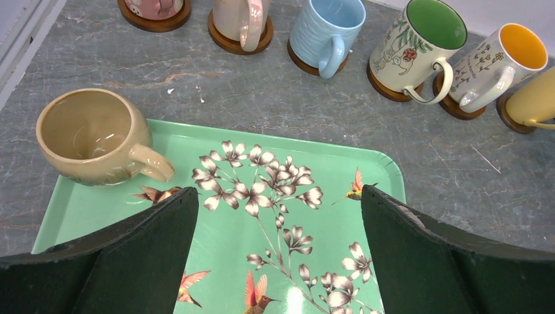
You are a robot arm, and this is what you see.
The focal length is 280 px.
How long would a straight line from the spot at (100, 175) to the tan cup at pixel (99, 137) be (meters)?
0.087 meters
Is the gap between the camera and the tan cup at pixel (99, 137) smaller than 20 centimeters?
No
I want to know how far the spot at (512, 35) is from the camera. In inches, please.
17.5 inches
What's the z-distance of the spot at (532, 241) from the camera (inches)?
18.0 inches
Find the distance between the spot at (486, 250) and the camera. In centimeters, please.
6.7 centimeters
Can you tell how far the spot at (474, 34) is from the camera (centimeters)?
62.1 centimeters
